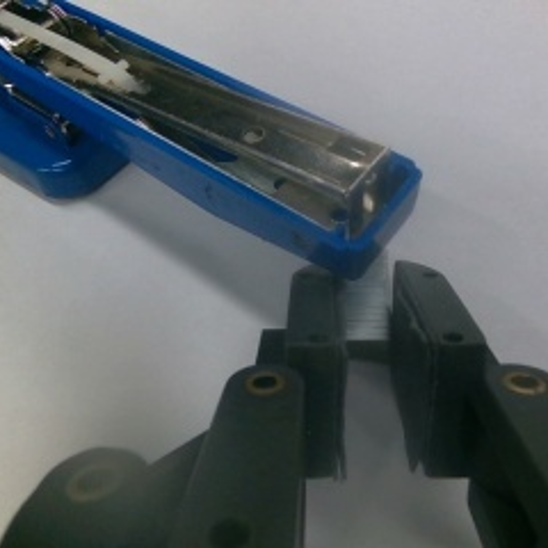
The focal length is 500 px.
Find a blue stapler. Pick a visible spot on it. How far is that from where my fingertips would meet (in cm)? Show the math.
Where the fingertips would meet: pixel (358, 302), depth: about 11.2 cm
Blue stapler: pixel (42, 85), depth: about 11.7 cm
Ahead = object depth - fingertip depth = 11.7 - 11.2 = 0.5 cm
Right of the fingertips: about -7.4 cm
Down from the fingertips: about -5.1 cm
Total distance = sqrt(ahead^2 + right^2 + down^2) = sqrt(0.5^2 + (-7.4)^2 + (-5.1)^2) = 9.0 cm
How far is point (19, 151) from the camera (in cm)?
13.3
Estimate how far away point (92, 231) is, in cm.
13.1
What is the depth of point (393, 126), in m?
0.15
